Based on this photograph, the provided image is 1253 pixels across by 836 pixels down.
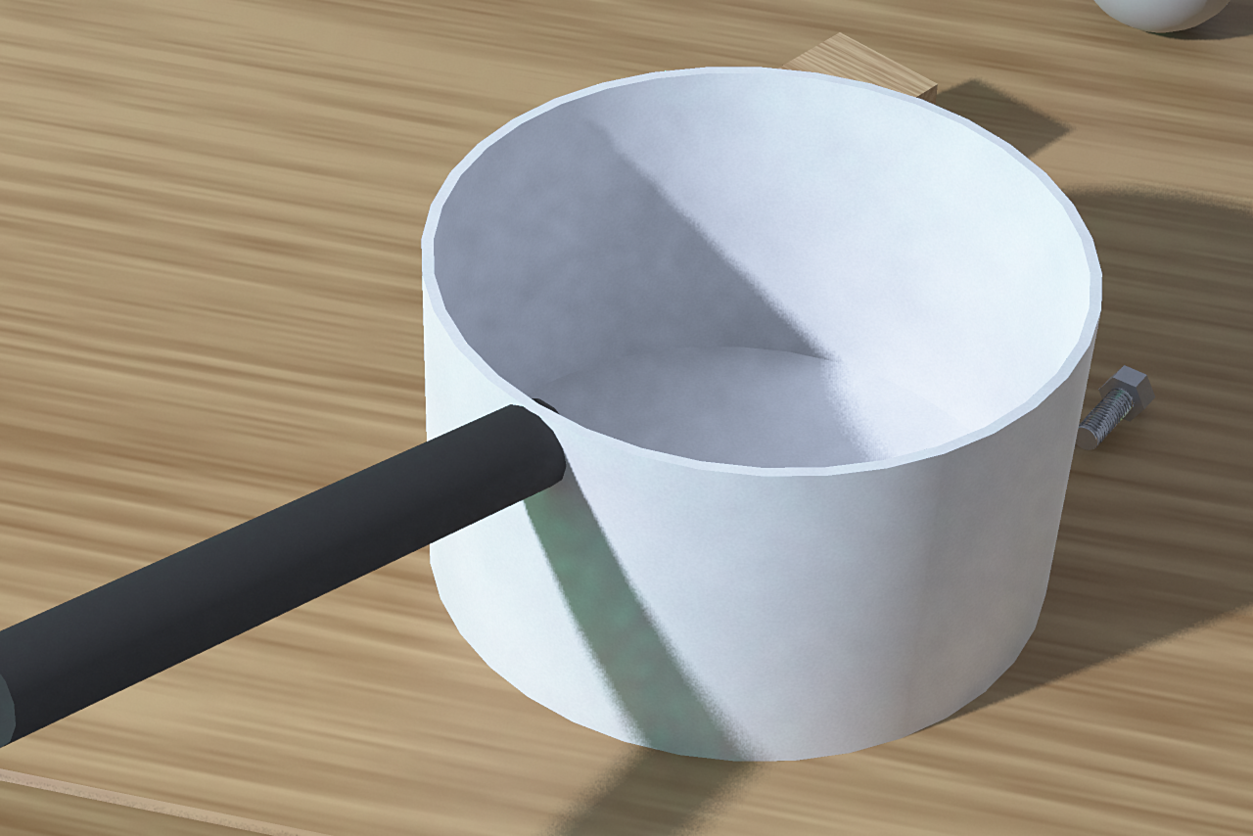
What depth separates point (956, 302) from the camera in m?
0.956

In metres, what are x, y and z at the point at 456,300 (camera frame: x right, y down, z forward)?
(-0.044, -0.031, 0.918)

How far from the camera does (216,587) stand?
74.9 centimetres

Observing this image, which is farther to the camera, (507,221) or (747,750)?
(507,221)

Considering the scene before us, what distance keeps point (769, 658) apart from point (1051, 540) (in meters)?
0.091

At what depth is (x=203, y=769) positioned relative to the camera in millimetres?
864

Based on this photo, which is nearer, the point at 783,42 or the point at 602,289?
the point at 602,289

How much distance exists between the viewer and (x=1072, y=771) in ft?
2.873

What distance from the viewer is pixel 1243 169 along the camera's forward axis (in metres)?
1.082

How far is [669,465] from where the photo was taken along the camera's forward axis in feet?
2.671

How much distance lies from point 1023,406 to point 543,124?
16.4 centimetres

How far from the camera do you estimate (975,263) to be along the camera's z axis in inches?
37.16

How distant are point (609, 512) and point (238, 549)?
0.108 meters

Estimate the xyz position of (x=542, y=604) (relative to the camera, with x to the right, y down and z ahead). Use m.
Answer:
(-0.021, 0.046, 0.864)

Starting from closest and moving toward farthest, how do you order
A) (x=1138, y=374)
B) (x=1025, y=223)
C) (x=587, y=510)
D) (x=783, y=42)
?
(x=587, y=510) < (x=1025, y=223) < (x=1138, y=374) < (x=783, y=42)

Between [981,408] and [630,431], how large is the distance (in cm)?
9.6

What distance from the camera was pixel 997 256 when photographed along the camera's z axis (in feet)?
3.068
